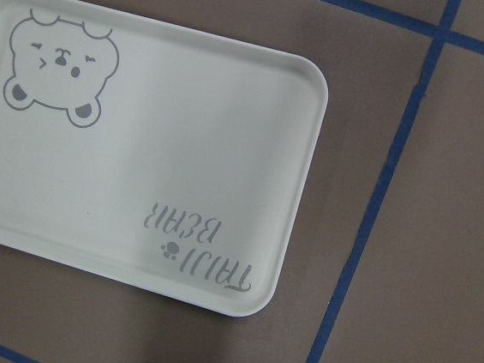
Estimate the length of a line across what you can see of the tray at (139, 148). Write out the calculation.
Actual size ~ 22.4 cm
Opposite edges: (98, 274), (164, 22)
Size in pixels = sqrt((164 - 98)**2 + (274 - 22)**2) = 260 px
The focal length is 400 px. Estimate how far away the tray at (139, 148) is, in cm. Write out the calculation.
Depth = focal length * actual size / size in pixels = 400 * 22.4 / 260 = 34.5 cm
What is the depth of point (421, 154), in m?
0.325
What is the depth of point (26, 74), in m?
0.352
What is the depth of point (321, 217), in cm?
33.3
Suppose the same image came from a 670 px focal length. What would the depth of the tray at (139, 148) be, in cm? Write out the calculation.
Depth = focal length * actual size / size in pixels = 670 * 22.4 / 260 = 57.7 cm
